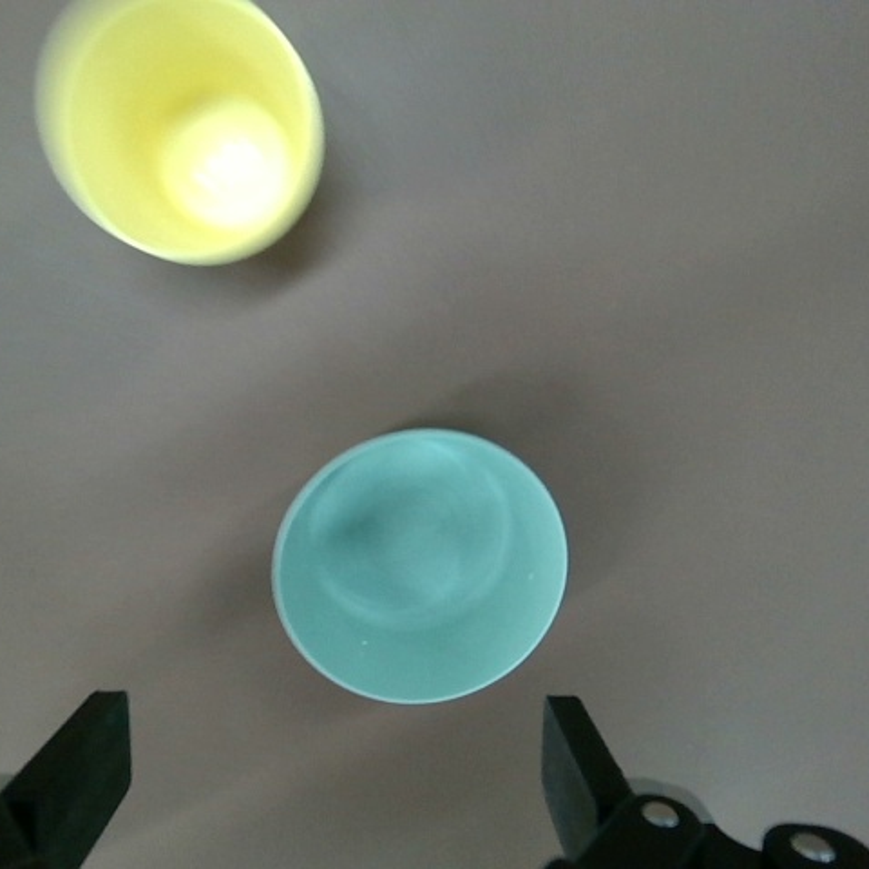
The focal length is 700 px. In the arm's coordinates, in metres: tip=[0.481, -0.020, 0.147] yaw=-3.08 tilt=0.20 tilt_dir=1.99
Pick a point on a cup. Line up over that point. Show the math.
Cup: pixel (181, 124)
Spot straight below the gripper: (335, 491)
Offset right in the image ≈ -0.049 m
Offset up in the image ≈ 0.147 m
Image right, in the arm's axes = (cos(yaw), sin(yaw)) = (cos(-3.08), sin(-3.08)) = (-0.998, -0.062)
Image up, in the arm's axes = (-sin(yaw), cos(yaw)) = (0.062, -0.998)
Move = offset right · image right + offset up · image up = -0.049 · (-0.998, -0.062) + 0.147 · (0.062, -0.998) = (0.058, -0.144) m
Target = tip + move = (0.481, -0.020) + (0.058, -0.144) = (0.539, -0.164) m
Distance to move = √(0.058² + (-0.144)²) = 0.155 m
Lined up before moving (within 0.02 m)? 0.155 ≥ 0.02, so no
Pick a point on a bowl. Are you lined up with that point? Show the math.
Bowl: pixel (419, 563)
Spot straight below the gripper: (335, 491)
Offset right in the image ≈ 0.037 m
Offset up in the image ≈ -0.037 m
Image right, in the arm's axes = (cos(yaw), sin(yaw)) = (cos(-3.08), sin(-3.08)) = (-0.998, -0.062)
Image up, in the arm's axes = (-sin(yaw), cos(yaw)) = (0.062, -0.998)
Move = offset right · image right + offset up · image up = 0.037 · (-0.998, -0.062) + (-0.037) · (0.062, -0.998) = (-0.039, 0.035) m
Target = tip + move = (0.481, -0.020) + (-0.039, 0.035) = (0.442, 0.015) m
Distance to move = √((-0.039)² + 0.035²) = 0.052 m
Lined up (within 0.02 m)? 0.052 ≥ 0.02, so no
